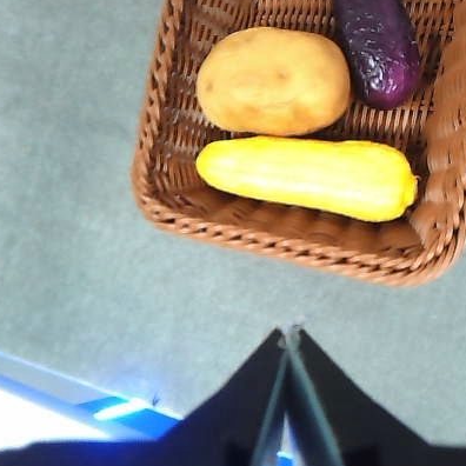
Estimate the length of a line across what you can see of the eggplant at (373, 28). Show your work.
Real size ≈ 4.0 cm
Endpoints: (338, 37), (410, 19)
Size in the image = √((410 - 338)² + (37 - 19)²) = 74 px
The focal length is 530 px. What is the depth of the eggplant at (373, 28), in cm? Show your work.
Depth = focal length × real size / size in the image = 530 × 4.0 / 74 = 28.6 cm
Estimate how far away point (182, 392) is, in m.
0.370
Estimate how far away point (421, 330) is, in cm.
32.9
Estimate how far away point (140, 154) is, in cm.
31.0
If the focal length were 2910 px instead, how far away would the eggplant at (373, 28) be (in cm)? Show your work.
Depth = focal length × real size / size in the image = 2910 × 4.0 / 74 = 157.3 cm
